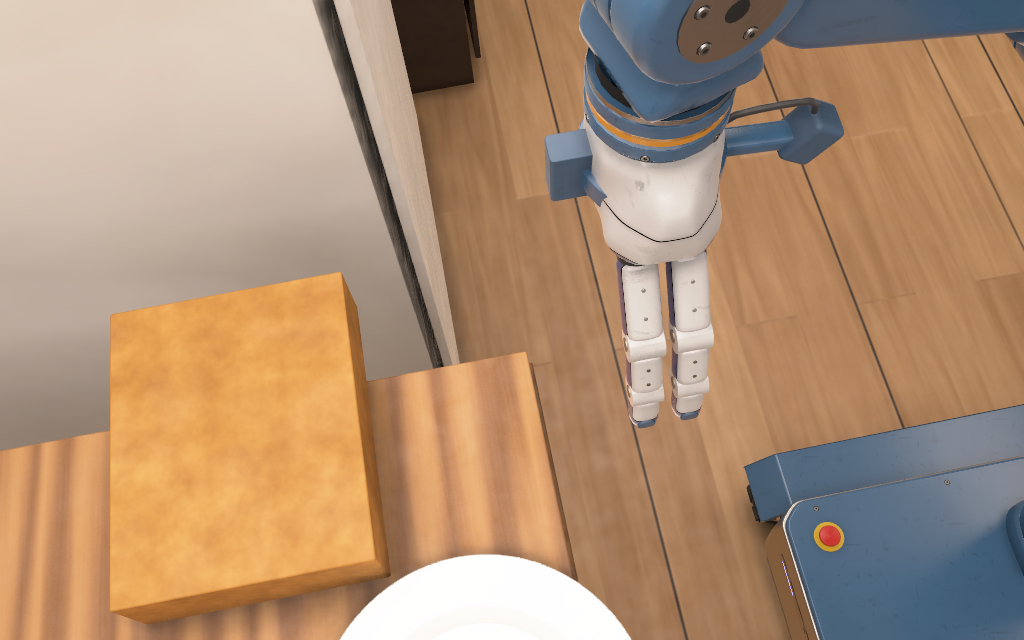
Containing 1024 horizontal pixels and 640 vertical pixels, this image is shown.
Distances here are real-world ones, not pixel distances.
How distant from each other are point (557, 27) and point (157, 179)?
157.4 cm

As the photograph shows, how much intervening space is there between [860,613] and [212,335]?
44.66 inches

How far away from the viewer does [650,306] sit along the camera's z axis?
17.12 inches

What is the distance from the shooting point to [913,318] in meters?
1.97

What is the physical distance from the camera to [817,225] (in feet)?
6.81

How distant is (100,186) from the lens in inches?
38.10

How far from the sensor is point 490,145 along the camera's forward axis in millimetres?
2213

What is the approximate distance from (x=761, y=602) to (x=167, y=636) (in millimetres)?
1257

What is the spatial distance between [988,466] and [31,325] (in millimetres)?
1453

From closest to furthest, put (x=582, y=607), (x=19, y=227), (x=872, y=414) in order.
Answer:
(x=582, y=607)
(x=19, y=227)
(x=872, y=414)

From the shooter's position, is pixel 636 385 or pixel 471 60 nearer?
pixel 636 385

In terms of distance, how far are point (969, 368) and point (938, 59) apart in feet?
2.62

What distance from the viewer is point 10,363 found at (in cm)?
126.2

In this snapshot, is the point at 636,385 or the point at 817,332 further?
the point at 817,332

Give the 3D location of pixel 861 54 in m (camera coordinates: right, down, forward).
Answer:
(0.839, -0.637, 2.271)

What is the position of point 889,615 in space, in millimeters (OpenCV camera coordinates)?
(586, 458, 1467)

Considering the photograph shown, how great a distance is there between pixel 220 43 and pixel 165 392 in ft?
1.00

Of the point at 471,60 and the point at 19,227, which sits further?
the point at 471,60

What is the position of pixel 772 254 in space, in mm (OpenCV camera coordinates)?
(565, -142, 2050)

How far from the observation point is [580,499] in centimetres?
184.1

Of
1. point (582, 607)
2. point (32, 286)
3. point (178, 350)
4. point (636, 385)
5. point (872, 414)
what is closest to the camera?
point (636, 385)

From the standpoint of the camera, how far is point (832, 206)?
6.870 feet

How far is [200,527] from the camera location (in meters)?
0.72
